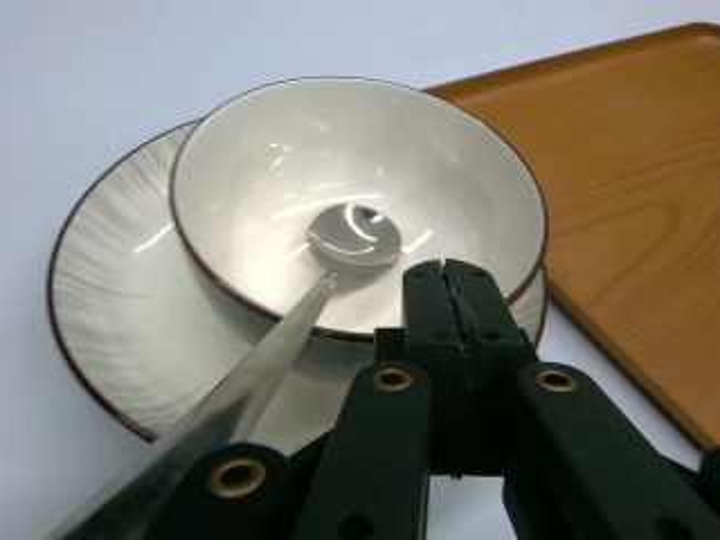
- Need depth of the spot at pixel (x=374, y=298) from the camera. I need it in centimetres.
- 17.3 cm
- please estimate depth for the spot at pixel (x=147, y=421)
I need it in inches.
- 6.2 in
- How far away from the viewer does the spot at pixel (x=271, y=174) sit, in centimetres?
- 18.2 cm
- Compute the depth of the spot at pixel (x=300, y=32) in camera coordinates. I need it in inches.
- 14.4 in
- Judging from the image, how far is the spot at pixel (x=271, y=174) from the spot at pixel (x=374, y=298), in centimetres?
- 5.9 cm
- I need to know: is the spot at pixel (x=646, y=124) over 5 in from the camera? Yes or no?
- yes
